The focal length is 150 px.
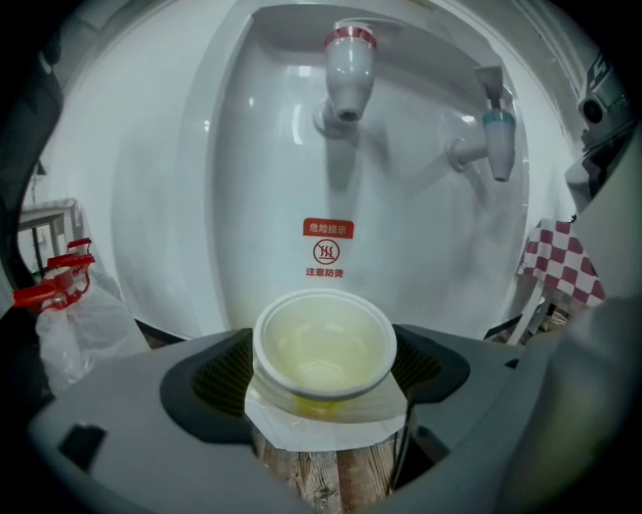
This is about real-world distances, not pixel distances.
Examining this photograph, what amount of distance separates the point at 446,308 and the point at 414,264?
0.071m

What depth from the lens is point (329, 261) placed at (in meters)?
0.102

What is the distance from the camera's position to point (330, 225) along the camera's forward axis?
0.315 ft

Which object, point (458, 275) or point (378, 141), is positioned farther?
point (458, 275)

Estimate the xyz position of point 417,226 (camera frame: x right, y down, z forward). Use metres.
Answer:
(0.071, -0.023, 0.099)

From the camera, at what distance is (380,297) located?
0.113 meters

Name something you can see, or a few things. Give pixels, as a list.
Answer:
- red-capped tap (345,76)
- pale yellow paper cup (324,346)
- blue-capped tap (494,141)
- white water dispenser (201,180)
- small white ledge (326,422)

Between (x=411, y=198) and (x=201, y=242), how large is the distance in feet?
0.494

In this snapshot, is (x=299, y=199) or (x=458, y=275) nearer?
(x=299, y=199)

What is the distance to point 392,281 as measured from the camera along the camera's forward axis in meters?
0.110

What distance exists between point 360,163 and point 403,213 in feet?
0.148

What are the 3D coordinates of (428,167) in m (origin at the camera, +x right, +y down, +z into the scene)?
(0.079, -0.066, 0.088)

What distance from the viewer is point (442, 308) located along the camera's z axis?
12.1 cm

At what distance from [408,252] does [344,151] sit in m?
0.084

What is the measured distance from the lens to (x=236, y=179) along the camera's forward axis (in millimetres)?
84

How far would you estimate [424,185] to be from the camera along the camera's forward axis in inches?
3.61

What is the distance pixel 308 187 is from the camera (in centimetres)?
8.9
